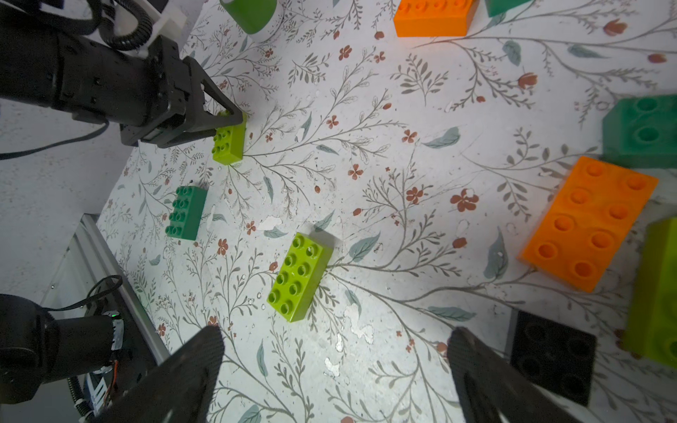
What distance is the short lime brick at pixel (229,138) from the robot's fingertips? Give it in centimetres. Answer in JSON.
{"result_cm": 26.7}

